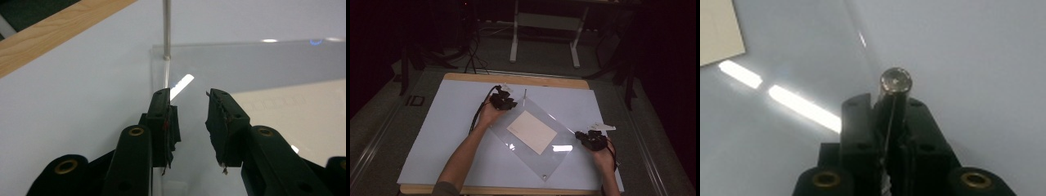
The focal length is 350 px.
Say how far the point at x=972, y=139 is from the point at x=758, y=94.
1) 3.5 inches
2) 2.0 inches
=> 1
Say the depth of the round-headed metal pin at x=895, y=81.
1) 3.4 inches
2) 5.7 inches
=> 1
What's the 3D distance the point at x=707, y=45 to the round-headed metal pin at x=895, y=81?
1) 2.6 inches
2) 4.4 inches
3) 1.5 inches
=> 2
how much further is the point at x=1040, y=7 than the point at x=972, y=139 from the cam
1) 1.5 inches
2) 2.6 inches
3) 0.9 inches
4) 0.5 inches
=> 1
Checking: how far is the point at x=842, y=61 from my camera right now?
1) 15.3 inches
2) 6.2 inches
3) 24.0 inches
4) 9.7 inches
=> 2
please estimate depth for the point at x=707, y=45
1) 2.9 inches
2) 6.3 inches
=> 2
